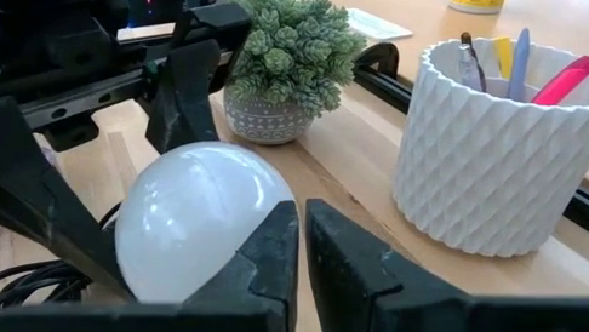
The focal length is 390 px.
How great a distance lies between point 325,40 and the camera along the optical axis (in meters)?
0.32

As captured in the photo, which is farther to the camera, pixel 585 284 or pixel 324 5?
pixel 324 5

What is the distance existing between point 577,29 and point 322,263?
86.3 centimetres

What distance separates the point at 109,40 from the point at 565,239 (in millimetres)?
323

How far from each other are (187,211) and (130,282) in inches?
1.18

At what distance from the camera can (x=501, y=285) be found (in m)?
0.26

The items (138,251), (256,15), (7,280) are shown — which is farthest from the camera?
(256,15)

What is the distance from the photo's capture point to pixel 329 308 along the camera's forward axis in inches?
3.55

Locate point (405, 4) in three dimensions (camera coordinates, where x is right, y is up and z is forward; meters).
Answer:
(0.231, 0.339, 0.846)

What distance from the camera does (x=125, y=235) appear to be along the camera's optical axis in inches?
4.98

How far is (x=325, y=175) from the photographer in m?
0.35

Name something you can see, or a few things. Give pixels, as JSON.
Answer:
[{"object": "black cord", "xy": [35, 285]}]

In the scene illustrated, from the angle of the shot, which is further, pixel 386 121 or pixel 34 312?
pixel 386 121

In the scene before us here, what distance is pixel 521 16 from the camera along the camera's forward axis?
80.7cm

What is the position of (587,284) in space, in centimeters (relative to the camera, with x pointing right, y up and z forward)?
(18.3, -7.4, 26.6)

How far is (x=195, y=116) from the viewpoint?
0.590ft

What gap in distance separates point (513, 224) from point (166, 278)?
0.23m

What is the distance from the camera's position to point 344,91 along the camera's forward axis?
48.8 cm
